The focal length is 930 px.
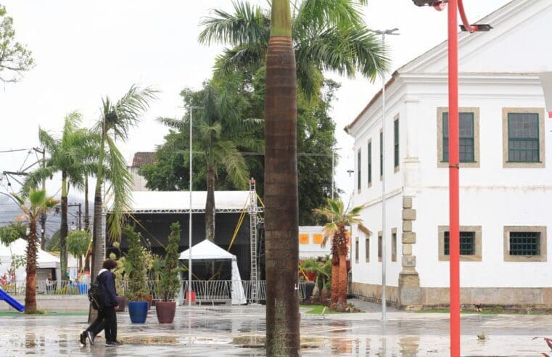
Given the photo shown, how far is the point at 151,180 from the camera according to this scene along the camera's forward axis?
6769cm

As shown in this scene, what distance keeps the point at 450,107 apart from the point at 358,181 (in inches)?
1411

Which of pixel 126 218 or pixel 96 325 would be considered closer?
pixel 96 325

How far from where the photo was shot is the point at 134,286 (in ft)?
79.6

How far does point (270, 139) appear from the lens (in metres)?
12.8

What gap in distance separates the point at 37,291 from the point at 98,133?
687 inches

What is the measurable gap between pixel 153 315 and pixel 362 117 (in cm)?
1585

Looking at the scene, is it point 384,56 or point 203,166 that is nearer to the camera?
point 384,56

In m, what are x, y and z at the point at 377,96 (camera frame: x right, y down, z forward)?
(3.98, -3.23, 36.31)

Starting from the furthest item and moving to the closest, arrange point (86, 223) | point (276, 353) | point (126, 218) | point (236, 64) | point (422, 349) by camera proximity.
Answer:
1. point (86, 223)
2. point (126, 218)
3. point (236, 64)
4. point (422, 349)
5. point (276, 353)

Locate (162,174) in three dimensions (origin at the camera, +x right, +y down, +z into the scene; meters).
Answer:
(-8.14, -0.28, 66.12)

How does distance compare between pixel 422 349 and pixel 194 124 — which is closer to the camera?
pixel 422 349

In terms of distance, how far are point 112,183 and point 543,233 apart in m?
16.7

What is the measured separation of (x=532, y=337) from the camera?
19.9 metres

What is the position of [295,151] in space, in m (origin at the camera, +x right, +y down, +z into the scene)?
(0.27, -0.38, 12.86)

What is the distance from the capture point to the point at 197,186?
200 feet

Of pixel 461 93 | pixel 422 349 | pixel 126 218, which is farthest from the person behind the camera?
pixel 126 218

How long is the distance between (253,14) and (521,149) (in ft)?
41.4

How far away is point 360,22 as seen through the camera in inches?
716

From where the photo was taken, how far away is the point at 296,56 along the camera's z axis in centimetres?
2519

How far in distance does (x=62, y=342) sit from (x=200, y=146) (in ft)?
90.0

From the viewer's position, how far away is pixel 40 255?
45.4 m

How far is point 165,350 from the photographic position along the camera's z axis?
651 inches
